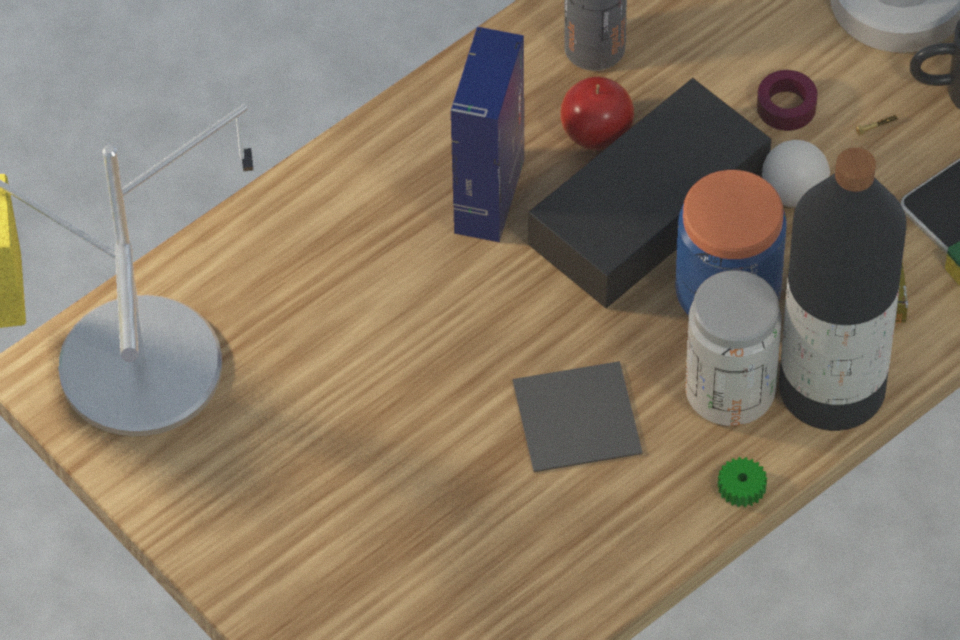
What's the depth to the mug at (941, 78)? approx. 3.60m
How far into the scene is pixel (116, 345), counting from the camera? approx. 3.47m
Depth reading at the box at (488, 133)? approx. 3.41m
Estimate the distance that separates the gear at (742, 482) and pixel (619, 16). approx. 0.45m
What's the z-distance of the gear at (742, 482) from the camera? approx. 3.39m
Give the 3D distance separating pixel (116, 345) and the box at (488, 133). approx. 0.36m
